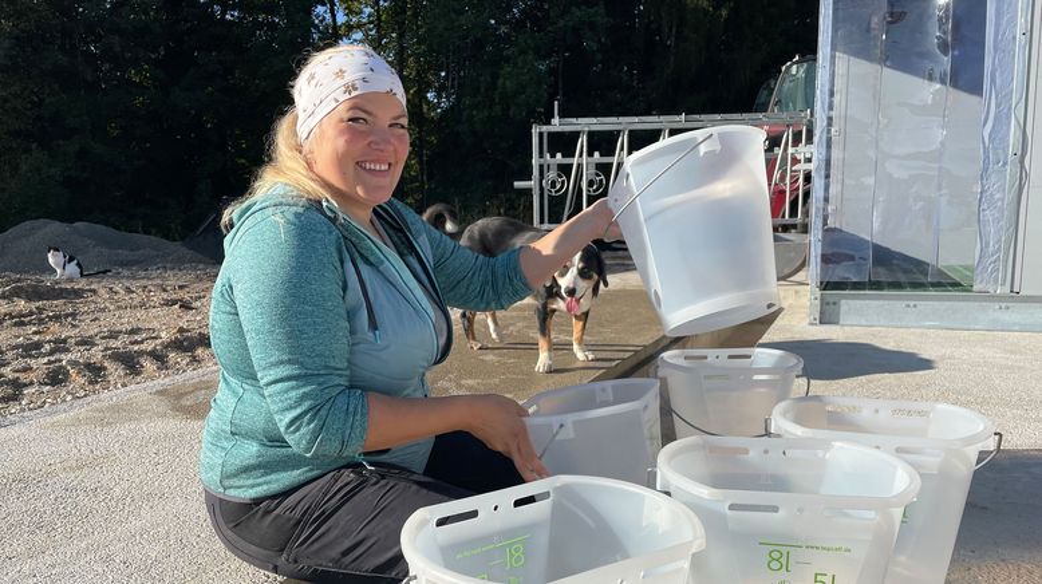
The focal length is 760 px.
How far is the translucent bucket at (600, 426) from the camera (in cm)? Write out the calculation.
Endpoints: (529, 431), (660, 431)
True size ≈ 30.0 cm
Size in pixels = 660 - 529 = 131 px
Depth = focal length * true size / size in pixels = 760 * 30.0 / 131 = 174.0 cm
